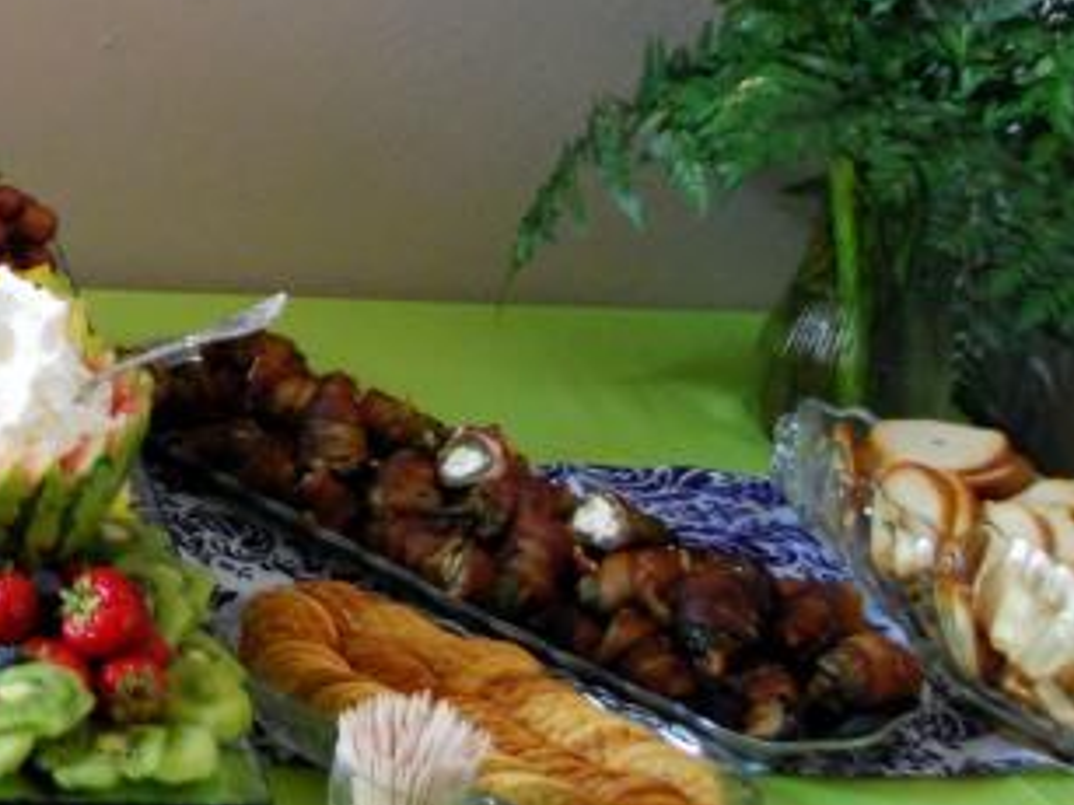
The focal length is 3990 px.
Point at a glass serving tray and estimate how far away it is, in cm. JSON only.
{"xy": [509, 631], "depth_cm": 186.8}
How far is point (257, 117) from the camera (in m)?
2.35
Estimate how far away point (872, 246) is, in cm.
209.3
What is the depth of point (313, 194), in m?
2.36
